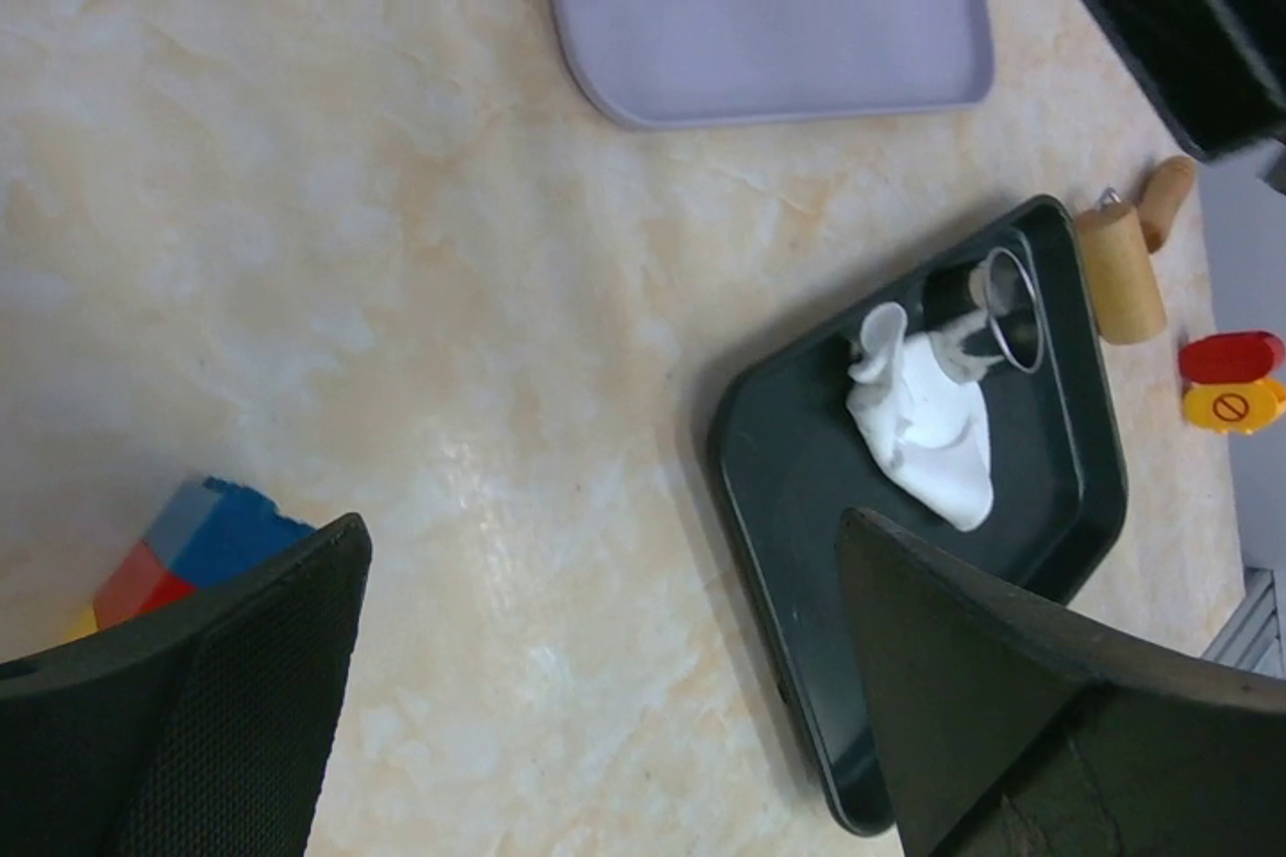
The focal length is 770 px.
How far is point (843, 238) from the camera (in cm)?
39.1
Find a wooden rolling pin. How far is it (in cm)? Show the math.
Pixel: (1113, 245)
Edges: (1102, 200), (1137, 341)
Apparent size = sqrt((1137 - 1102)**2 + (341 - 200)**2) = 145 px
Actual size ~ 10.0 cm
Depth = focal length * actual size / apparent size = 770 * 10.0 / 145 = 53.1 cm
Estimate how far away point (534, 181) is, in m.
0.286
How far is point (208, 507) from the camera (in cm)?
17.2
